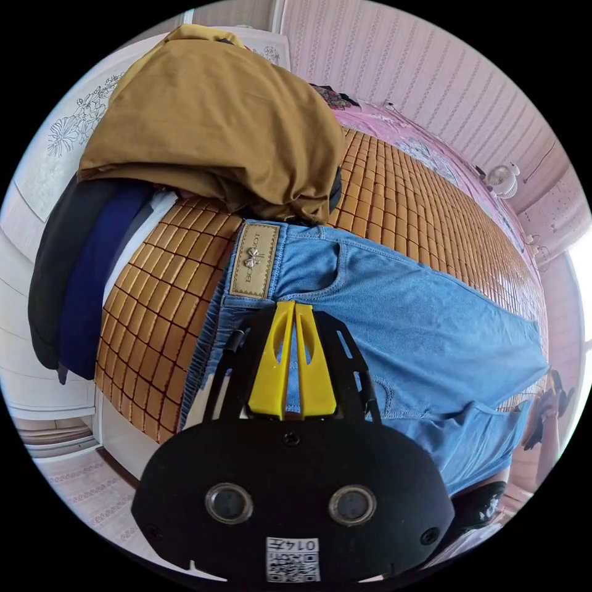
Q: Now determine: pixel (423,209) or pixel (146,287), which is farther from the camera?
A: The farther one is pixel (423,209).
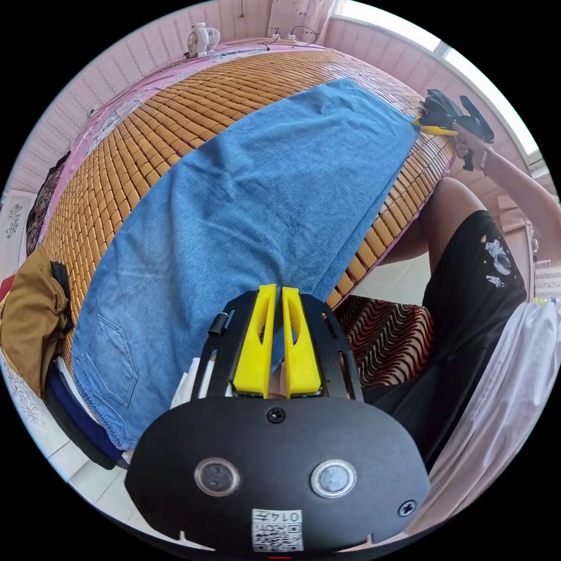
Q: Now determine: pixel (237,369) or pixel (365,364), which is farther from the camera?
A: The farther one is pixel (365,364).
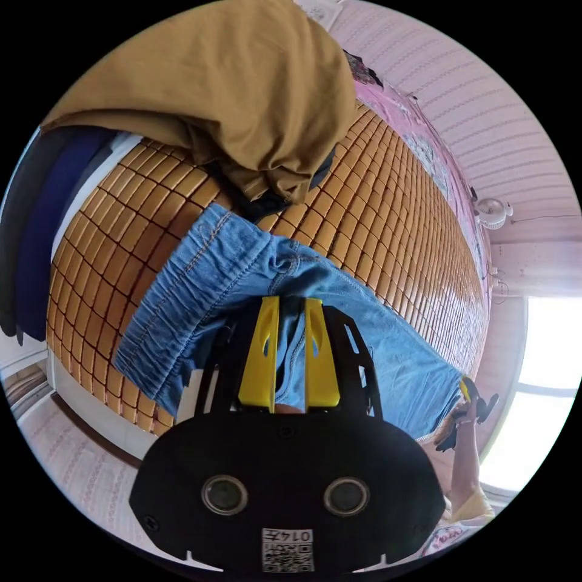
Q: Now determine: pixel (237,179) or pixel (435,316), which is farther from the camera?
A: The farther one is pixel (435,316).
